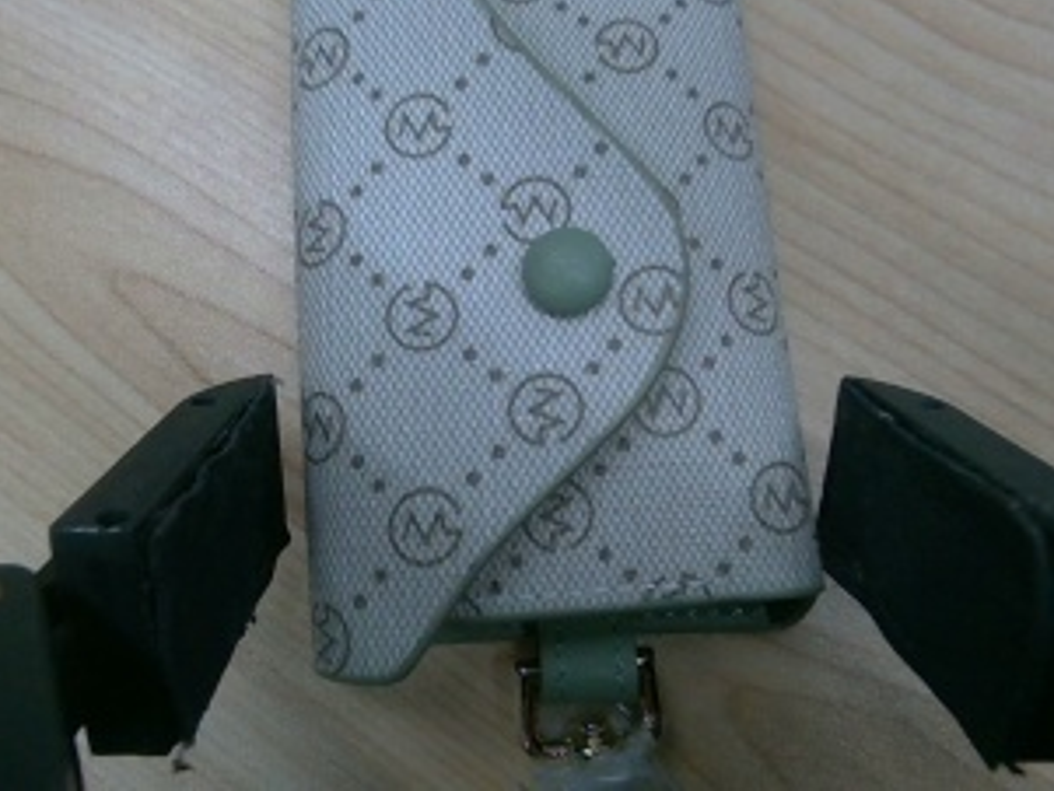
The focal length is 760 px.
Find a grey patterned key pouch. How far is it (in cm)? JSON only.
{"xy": [541, 302], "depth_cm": 8.8}
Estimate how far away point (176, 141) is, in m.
0.119
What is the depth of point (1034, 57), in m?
0.123
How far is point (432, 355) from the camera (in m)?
0.088
